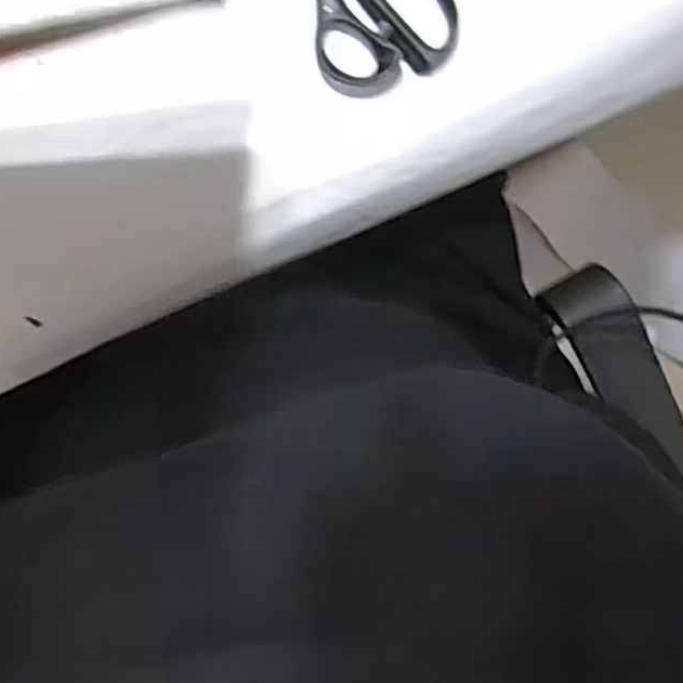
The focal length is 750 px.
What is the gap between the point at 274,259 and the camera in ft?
1.306

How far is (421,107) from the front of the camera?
1.254 ft

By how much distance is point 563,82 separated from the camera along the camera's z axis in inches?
15.50

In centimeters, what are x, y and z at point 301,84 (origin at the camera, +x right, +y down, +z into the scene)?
(-2.1, -13.1, 36.9)

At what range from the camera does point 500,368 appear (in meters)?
0.510

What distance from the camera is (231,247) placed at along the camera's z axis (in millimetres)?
390

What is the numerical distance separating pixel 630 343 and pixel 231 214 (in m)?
0.317

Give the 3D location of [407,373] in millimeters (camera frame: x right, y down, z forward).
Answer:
(24, 10, 289)

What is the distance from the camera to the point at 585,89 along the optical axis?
0.399m

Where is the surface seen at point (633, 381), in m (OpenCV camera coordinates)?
(0.206, 0.024, 0.552)

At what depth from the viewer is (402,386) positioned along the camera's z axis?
28.4cm

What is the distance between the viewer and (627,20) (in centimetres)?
38.5

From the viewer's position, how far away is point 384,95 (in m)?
0.377
